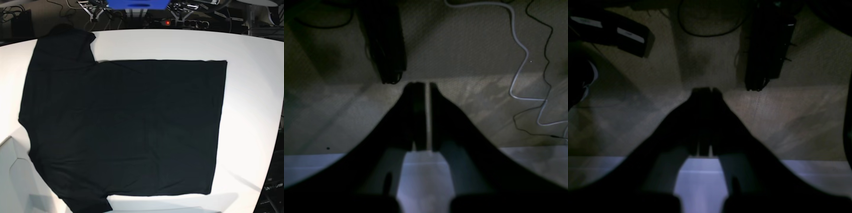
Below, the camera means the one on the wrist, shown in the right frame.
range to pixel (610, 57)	63.9 centimetres
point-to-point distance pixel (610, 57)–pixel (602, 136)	60.7 centimetres
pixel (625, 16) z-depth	53.3 centimetres
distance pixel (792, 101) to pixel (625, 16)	78.5 centimetres
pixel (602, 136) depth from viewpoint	100.3 centimetres
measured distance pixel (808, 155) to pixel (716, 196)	67.7 centimetres
